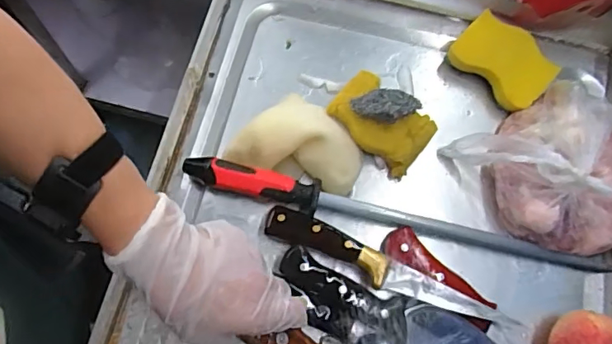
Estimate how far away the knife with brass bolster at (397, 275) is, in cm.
47.4
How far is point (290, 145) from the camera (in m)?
0.510
